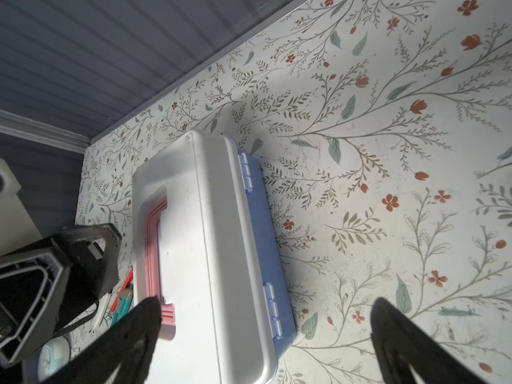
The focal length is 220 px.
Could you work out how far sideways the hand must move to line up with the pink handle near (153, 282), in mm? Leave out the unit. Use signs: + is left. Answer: +124
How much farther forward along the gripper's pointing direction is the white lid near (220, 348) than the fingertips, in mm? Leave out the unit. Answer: 44
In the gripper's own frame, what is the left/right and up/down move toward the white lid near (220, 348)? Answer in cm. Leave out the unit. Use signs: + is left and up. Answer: (+3.7, -10.9)
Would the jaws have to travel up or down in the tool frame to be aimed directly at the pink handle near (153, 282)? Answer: down
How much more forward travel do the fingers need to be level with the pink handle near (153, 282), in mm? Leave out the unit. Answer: 112
